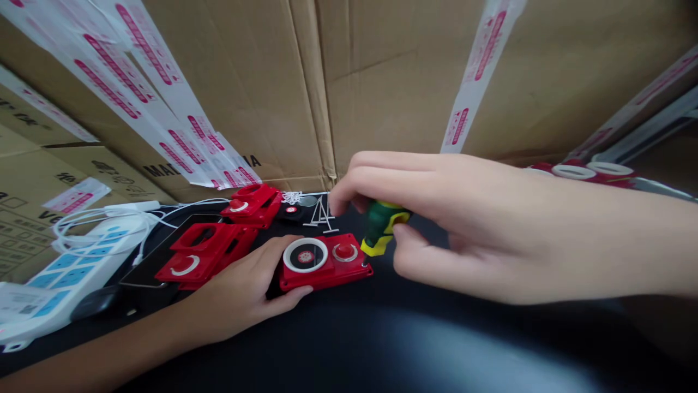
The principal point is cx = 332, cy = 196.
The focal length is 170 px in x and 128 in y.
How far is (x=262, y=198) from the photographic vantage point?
1.123ft

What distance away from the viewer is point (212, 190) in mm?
398

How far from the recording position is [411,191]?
0.08m

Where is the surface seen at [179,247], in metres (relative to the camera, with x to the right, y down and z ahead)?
(-0.220, 0.098, 0.245)

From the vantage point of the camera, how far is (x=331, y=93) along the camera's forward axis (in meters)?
0.27

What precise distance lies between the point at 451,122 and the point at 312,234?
378mm

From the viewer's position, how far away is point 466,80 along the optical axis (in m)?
0.26

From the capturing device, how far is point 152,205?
1.325 ft

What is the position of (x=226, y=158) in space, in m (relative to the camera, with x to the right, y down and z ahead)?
(-0.209, -0.098, 0.336)

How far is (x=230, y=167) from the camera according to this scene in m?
0.35

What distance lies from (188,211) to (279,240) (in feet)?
1.07

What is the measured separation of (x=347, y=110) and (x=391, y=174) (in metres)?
0.27

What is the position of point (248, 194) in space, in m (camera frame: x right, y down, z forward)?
(-0.169, -0.004, 0.343)

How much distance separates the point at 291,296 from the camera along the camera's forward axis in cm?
19.1

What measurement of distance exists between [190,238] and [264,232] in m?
0.11

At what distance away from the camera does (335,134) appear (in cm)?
32.3
